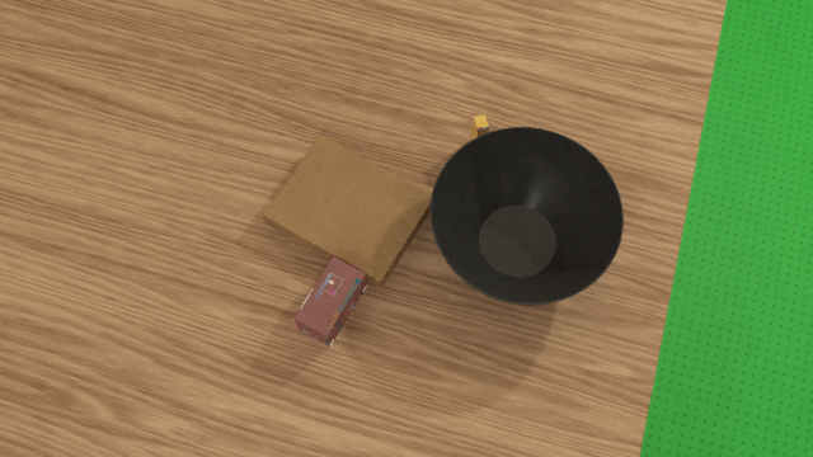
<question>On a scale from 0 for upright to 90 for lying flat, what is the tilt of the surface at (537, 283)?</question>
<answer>around 44 degrees</answer>
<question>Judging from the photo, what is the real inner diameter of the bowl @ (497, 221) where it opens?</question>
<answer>around 21.2 centimetres</answer>
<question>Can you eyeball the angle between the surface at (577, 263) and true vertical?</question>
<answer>around 40 degrees</answer>
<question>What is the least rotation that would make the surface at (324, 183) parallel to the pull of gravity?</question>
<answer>around 90 degrees</answer>
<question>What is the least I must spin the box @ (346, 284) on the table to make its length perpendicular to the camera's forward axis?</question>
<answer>around 61 degrees</answer>
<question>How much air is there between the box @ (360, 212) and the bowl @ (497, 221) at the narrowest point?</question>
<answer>around 2.9 centimetres</answer>
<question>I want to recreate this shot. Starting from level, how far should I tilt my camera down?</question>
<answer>around 68 degrees</answer>
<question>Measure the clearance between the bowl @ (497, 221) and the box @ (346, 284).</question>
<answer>around 8.9 centimetres</answer>
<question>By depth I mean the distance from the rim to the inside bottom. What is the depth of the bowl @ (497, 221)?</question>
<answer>around 8.7 centimetres</answer>
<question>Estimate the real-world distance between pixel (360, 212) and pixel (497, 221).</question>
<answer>around 16.7 centimetres</answer>
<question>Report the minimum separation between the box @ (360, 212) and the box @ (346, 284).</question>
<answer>around 0.5 centimetres</answer>
